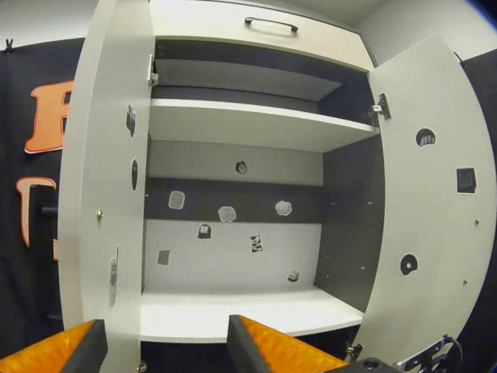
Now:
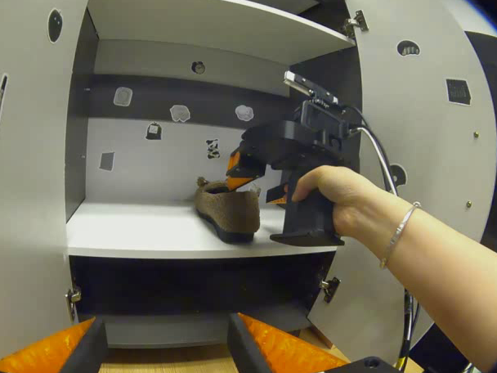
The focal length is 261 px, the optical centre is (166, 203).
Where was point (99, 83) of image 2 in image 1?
[154, 187]
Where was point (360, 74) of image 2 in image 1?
[383, 167]
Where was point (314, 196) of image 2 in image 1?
moved
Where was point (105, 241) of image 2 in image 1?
[170, 334]
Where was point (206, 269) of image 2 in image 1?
hidden
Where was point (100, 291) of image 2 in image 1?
[156, 367]
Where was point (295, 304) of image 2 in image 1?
hidden
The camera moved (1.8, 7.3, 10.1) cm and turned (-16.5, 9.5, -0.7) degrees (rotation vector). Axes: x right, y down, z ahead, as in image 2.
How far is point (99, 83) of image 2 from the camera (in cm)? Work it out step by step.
In image 1: (154, 187)
Lens distortion: too large to triangulate
Depth by eye ≈ 55.7 cm
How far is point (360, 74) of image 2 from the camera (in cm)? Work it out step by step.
In image 1: (383, 167)
Lens distortion: too large to triangulate
Depth by eye ≈ 31.7 cm
